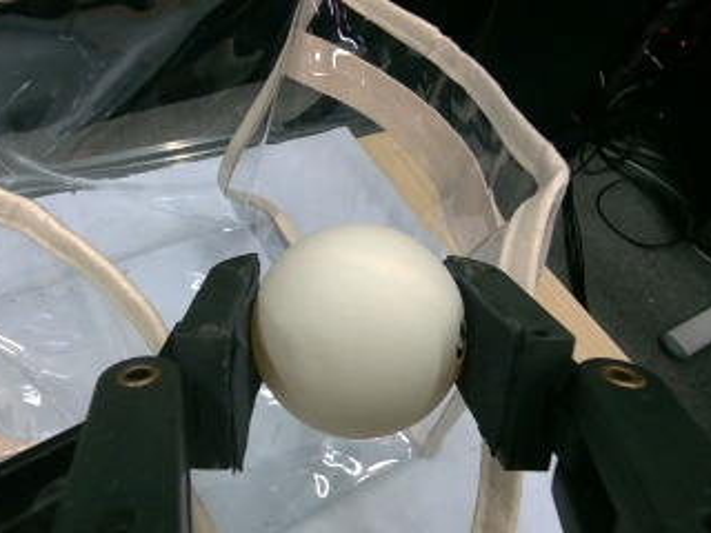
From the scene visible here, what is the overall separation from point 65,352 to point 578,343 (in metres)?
0.370

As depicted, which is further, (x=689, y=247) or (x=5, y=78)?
(x=689, y=247)

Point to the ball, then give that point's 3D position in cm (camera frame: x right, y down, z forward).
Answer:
(358, 332), at (0.0, 1.1, 7.9)

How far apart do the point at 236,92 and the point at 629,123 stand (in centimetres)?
174.6

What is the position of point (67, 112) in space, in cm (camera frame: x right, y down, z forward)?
(-13.6, -7.3, 21.5)

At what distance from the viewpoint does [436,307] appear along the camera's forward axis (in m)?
0.084

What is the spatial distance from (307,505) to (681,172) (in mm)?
1664

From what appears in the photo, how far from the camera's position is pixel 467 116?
209 millimetres

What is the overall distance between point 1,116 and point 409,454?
27.5 centimetres

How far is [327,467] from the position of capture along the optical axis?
0.277m

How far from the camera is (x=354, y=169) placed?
427 mm

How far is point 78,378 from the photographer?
27.0 cm

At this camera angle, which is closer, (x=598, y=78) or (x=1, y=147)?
(x=1, y=147)

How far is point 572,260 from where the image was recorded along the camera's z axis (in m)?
1.330

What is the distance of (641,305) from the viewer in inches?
51.46

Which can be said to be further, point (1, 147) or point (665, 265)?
point (665, 265)

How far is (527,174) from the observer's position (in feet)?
0.516

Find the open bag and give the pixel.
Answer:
(65,276)

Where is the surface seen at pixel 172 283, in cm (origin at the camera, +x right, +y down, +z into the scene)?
(-12.6, 1.1, 32.1)
